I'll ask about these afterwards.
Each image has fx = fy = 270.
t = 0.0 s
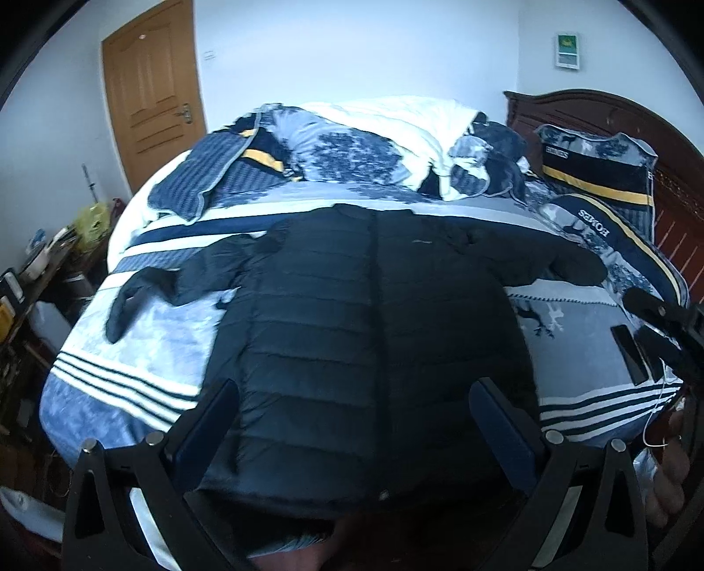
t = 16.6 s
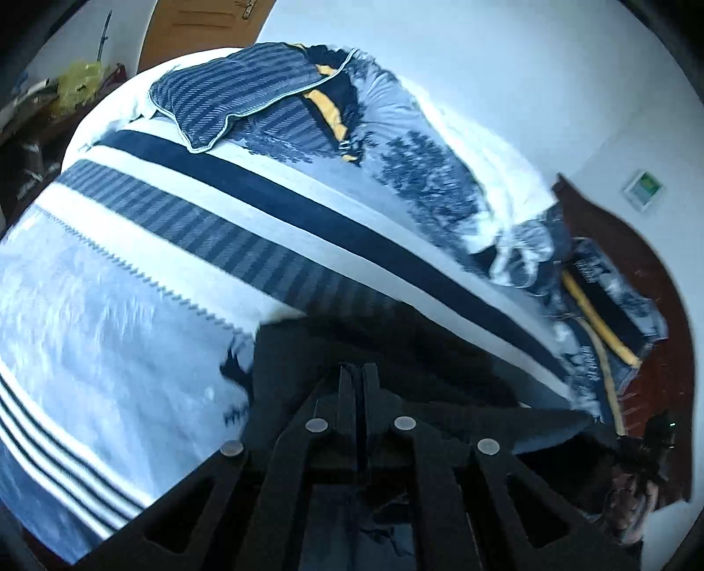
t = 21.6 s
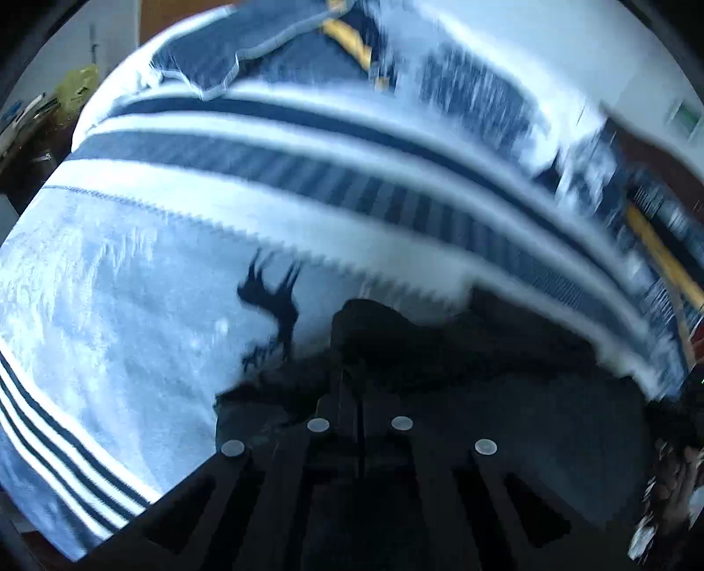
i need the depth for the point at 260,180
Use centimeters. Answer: 28.6 centimeters.
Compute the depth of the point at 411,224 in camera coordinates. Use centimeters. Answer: 30.6 centimeters.
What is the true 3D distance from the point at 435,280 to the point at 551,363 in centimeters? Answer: 16.1 centimeters.
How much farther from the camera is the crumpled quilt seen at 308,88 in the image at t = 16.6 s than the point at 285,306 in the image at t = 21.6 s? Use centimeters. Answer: 31.7 centimeters.
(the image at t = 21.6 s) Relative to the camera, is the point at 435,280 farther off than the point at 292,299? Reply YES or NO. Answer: YES.
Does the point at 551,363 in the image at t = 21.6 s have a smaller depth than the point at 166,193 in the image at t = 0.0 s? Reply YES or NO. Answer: YES.
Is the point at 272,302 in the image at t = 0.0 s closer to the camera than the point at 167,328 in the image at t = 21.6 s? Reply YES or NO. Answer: NO.
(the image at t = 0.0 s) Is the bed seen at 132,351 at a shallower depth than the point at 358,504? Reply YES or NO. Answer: NO.
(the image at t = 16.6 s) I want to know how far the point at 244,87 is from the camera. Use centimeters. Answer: 45.2 centimeters.
